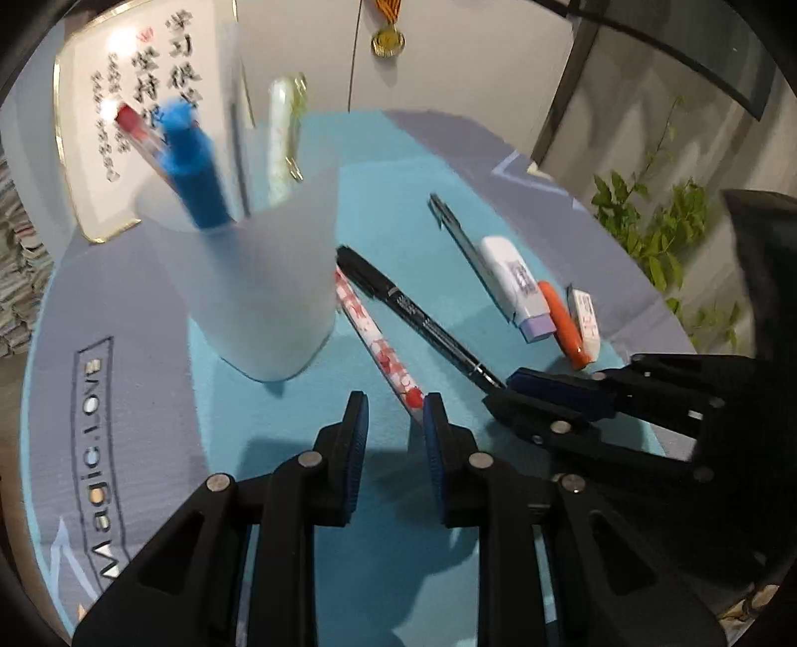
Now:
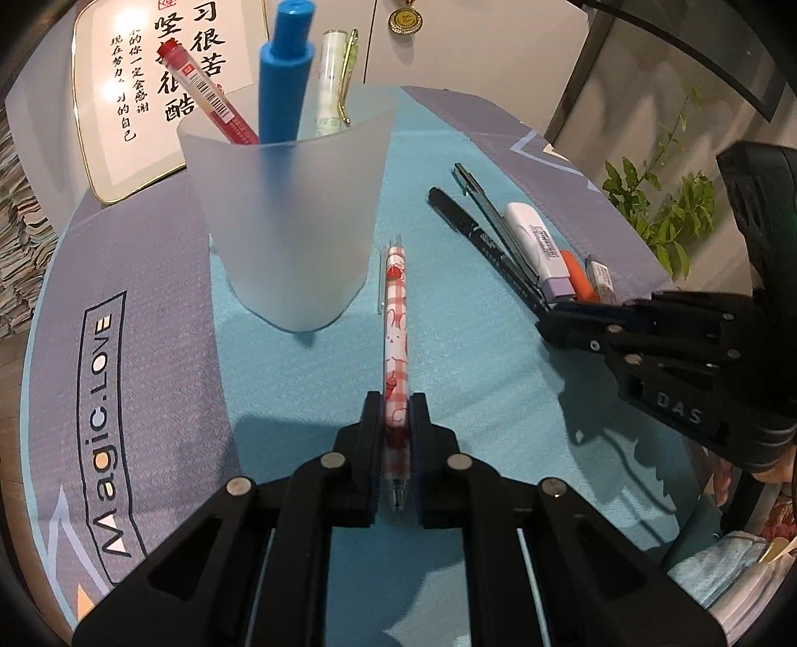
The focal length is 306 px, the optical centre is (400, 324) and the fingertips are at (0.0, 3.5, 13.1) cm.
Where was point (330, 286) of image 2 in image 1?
[292, 341]
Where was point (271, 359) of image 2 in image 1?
[244, 407]
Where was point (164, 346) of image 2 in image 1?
[148, 390]
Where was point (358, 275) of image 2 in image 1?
[322, 326]
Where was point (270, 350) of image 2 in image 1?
[243, 398]
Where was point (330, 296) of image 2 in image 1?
[294, 349]
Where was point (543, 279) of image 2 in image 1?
[521, 319]
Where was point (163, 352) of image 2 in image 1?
[147, 396]
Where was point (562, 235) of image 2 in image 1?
[542, 263]
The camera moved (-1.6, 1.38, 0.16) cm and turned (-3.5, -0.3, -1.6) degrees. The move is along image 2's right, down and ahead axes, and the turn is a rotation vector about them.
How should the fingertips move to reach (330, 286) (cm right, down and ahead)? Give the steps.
In image 1: (292, 341)
Lens distortion: too large to triangulate
Depth by eye ≈ 12.1 cm
Right of the camera = (x − centre x) × depth / focal length = (330 − 400) × 12.1 / 306 = -2.8 cm
Down from the camera = (y − centre y) × depth / focal length = (286 − 324) × 12.1 / 306 = -1.5 cm
Offset = (right, down, depth) − fingertips = (-2.8, -1.5, 12.1) − (0.0, 3.5, 13.1) = (-2.8, -5.0, -1.0) cm
Between the fingers? no
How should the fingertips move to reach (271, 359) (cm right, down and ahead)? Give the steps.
In image 1: (244, 407)
Lens distortion: too large to triangulate
Depth by eye ≈ 12.9 cm
Right of the camera ≈ -5.8 cm
Down from the camera ≈ 1.6 cm
Offset = (right, down, depth) − fingertips = (-5.8, 1.6, 12.9) − (0.0, 3.5, 13.1) = (-5.8, -1.9, -0.2) cm
Between the fingers? no
